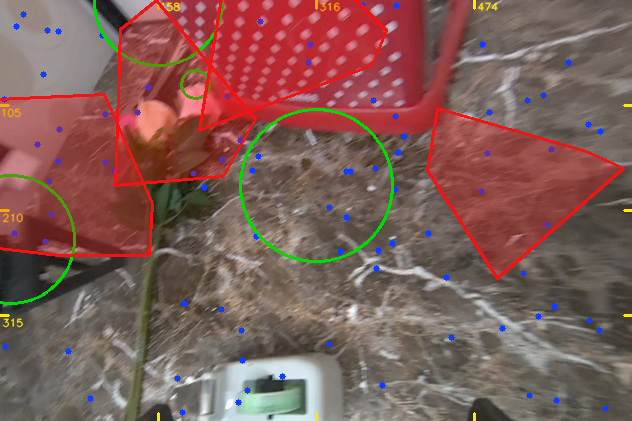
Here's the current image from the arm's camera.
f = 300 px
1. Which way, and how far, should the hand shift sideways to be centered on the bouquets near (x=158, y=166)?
left: 21.0 centimetres
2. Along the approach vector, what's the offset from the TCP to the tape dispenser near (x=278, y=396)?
9.0 centimetres
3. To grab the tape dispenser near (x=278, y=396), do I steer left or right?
left
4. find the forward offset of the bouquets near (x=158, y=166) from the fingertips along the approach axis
32.1 centimetres
